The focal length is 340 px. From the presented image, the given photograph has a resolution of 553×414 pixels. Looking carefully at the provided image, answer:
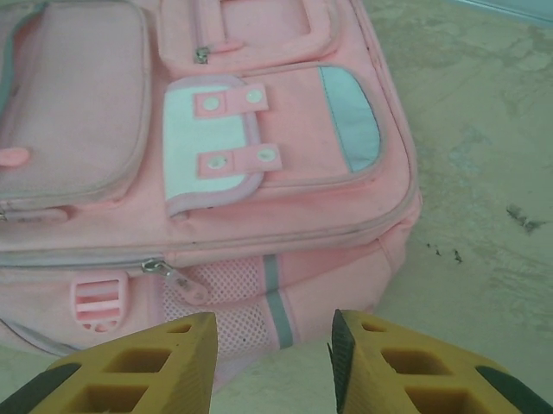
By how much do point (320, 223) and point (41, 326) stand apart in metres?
0.179

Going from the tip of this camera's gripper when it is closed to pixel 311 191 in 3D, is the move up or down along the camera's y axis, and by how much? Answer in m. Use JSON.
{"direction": "up", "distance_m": 0.042}

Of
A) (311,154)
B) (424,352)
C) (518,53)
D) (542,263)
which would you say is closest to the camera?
(424,352)

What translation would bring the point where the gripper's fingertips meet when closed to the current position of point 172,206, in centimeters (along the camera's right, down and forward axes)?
(-6.3, -3.3, 11.5)

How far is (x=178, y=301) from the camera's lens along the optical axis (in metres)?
0.203

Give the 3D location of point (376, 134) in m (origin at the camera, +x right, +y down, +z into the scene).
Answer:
(0.073, -0.050, 0.244)

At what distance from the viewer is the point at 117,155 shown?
228 millimetres

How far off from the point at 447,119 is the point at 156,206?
0.300 meters

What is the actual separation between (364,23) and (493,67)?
0.580 ft

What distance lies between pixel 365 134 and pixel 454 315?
0.158 m

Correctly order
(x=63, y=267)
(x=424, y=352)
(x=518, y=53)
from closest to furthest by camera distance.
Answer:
(x=424, y=352)
(x=63, y=267)
(x=518, y=53)

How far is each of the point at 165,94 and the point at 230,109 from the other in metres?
0.053

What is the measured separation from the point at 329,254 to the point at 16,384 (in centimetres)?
24.5

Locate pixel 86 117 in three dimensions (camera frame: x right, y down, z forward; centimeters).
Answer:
(-13.8, -6.4, 24.9)

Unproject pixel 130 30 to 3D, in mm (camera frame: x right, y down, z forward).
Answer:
(-127, -155, 299)

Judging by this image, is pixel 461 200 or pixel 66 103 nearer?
pixel 66 103

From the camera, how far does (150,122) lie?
0.246 m

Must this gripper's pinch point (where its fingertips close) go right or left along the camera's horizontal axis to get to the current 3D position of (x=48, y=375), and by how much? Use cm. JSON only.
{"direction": "left", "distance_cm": 4.1}

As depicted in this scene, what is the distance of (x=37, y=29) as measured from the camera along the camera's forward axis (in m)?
0.296

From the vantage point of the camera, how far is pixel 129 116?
0.248 meters

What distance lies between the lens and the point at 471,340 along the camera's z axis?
0.845 feet

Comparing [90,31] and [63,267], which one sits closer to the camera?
[63,267]

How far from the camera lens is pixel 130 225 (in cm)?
20.4

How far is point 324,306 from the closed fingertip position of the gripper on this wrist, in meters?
0.126

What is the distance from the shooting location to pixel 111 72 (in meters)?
0.274

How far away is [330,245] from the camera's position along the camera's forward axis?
0.695 feet
